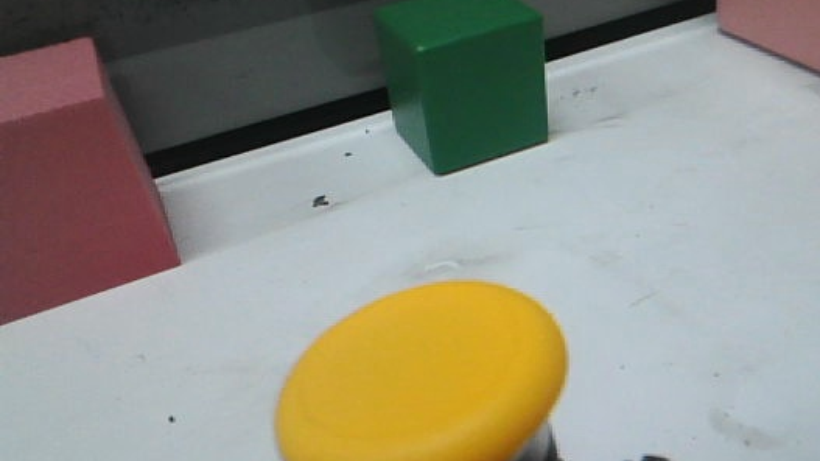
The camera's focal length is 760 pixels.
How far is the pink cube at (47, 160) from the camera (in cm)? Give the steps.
Actual size ≈ 7.9 cm
Edge pixels: (14, 57), (90, 294)
Apparent size = sqrt((90 - 14)^2 + (294 - 57)^2) = 249 px
Depth = focal length * actual size / apparent size = 760 * 7.9 / 249 = 24.1 cm
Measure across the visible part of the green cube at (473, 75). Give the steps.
Actual size ≈ 6.1 cm
Edge pixels: (390, 91), (543, 62)
Apparent size = sqrt((543 - 390)^2 + (91 - 62)^2) = 156 px
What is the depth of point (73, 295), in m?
0.25
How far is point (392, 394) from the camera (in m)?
0.10
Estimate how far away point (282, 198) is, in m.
0.29
